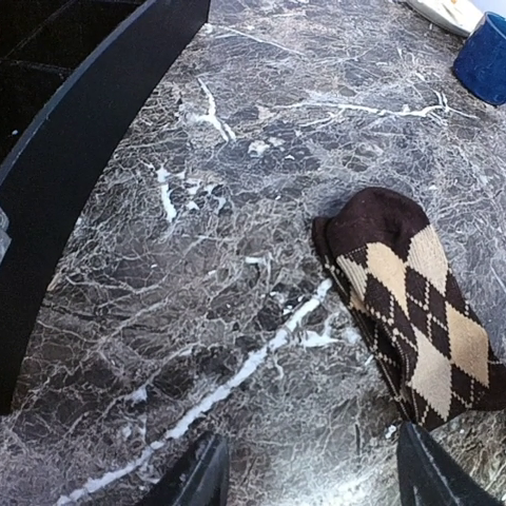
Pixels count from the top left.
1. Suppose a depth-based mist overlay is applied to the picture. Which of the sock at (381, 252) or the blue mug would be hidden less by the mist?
The sock
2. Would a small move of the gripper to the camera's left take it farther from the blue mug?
Yes
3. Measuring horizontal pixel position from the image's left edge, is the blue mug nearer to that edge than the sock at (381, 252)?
No
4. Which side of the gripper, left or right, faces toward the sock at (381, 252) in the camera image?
Right
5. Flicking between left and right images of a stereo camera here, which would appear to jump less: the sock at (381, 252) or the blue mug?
The blue mug
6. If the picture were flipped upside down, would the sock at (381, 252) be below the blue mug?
No
